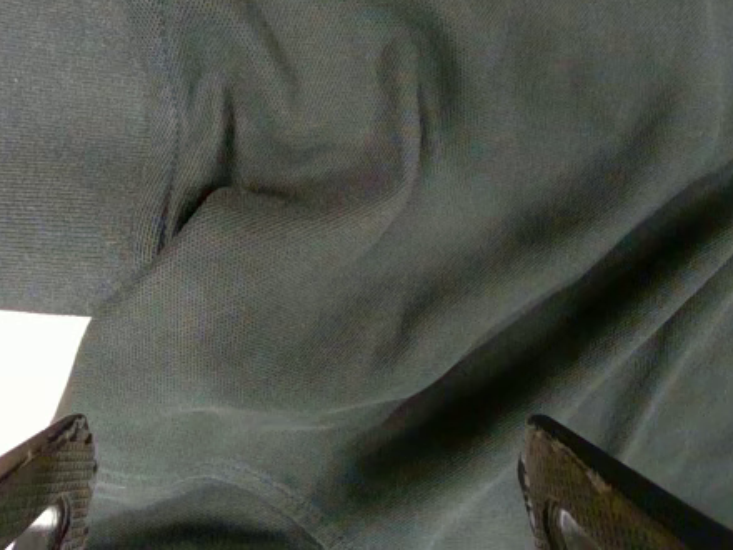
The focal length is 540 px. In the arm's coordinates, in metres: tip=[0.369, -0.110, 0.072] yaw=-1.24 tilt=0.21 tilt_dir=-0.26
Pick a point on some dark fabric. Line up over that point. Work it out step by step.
Dark fabric: at (420, 189)
Spot straight below the gripper: (281, 291)
Gap right in the image ≈ 0.045 m
Gap up in the image ≈ 0.030 m
Image right, in the arm's axes = (cos(yaw), sin(yaw)) = (cos(-1.24), sin(-1.24)) = (0.325, -0.946)
Image up, in the arm's axes = (-sin(yaw), cos(yaw)) = (0.946, 0.325)
Move = gap right · image right + gap up · image up = 0.045 · (0.325, -0.946) + 0.030 · (0.946, 0.325) = (0.043, -0.033) m
Goal = tip + move = (0.369, -0.110) + (0.043, -0.033) = (0.412, -0.143) m
Length of the move = √(0.043² + (-0.033)²) = 0.054 m
Lined up already (within 0.02 m)? 0.054 ≥ 0.02, so no
